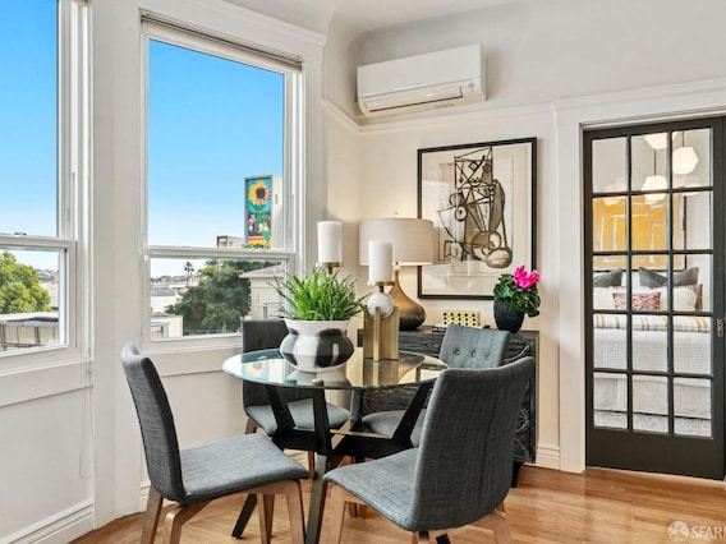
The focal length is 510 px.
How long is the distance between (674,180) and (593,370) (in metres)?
1.23

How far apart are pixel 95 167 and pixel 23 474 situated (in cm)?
131

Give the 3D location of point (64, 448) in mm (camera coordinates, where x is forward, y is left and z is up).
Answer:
(2120, 1271, -754)

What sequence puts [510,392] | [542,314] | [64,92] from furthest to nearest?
[542,314] > [64,92] > [510,392]

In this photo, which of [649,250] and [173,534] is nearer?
[173,534]

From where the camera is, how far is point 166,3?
2502mm

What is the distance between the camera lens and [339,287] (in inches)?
80.5

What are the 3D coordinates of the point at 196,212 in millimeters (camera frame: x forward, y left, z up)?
(2710, 900, 320)

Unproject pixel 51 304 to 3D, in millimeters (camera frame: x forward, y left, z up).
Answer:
(2130, 1333, -140)

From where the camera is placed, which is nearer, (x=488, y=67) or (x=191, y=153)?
(x=191, y=153)

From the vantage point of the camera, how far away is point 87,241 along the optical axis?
2.22 meters

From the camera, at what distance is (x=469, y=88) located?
128 inches

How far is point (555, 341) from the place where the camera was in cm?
319

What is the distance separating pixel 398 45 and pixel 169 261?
2234 millimetres

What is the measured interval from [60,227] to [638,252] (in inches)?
123

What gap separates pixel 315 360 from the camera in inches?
78.7

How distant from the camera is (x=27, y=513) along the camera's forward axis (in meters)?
1.97

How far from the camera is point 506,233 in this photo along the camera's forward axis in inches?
131

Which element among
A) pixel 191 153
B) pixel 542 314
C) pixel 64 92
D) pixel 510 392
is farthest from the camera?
pixel 542 314

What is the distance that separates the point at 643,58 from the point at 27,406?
12.0 feet

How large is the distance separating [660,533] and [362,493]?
5.50ft

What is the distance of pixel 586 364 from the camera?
10.6ft

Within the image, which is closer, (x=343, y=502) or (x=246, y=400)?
(x=343, y=502)
